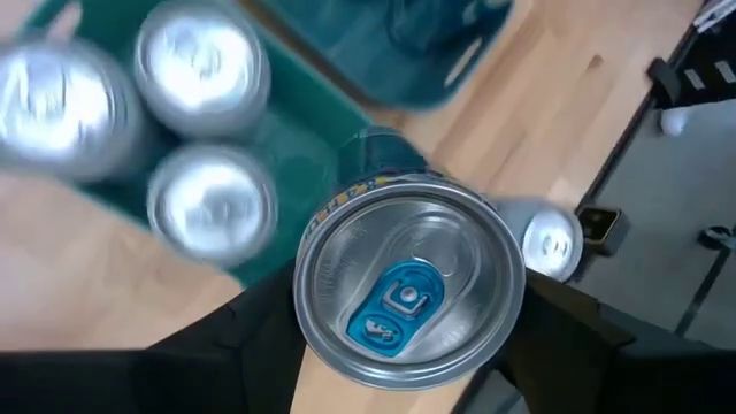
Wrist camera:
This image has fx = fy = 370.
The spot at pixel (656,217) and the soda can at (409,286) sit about 184.9 cm from each other.
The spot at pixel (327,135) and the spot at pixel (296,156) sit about 3.3 cm from each other.
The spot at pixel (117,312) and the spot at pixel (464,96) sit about 35.3 cm from each other.
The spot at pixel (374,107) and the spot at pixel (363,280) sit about 27.6 cm from each other.
